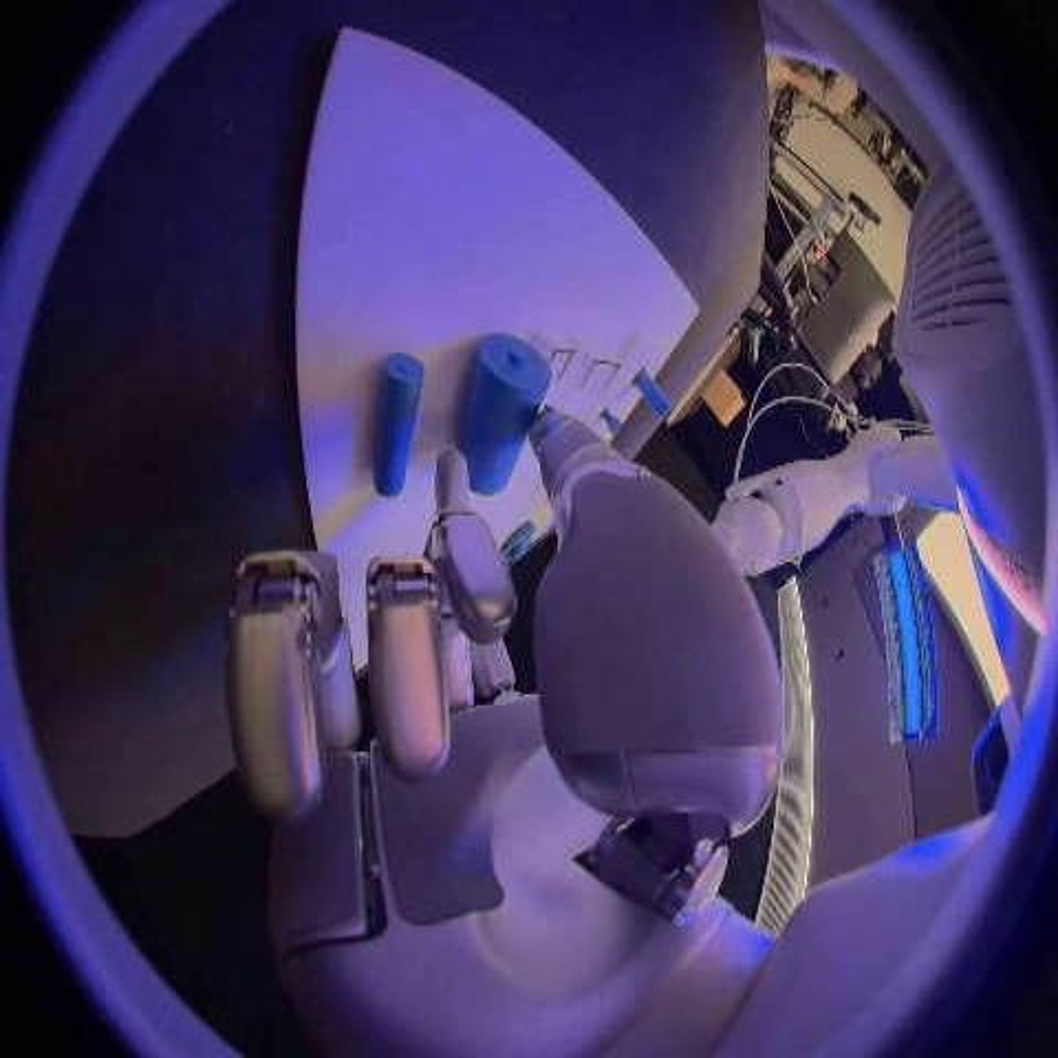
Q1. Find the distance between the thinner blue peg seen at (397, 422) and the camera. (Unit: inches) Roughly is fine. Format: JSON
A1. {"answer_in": 4}

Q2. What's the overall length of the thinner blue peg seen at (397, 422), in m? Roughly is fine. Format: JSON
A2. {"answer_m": 0.05}

